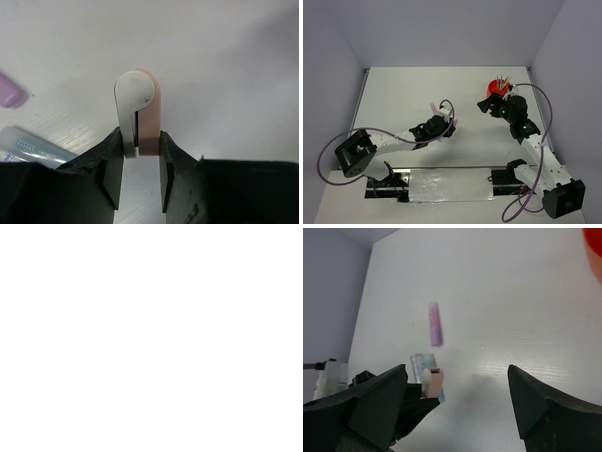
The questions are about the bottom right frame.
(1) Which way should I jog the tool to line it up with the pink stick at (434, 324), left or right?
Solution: Left
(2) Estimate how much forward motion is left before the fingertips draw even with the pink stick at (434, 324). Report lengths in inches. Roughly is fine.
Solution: Around 10 in
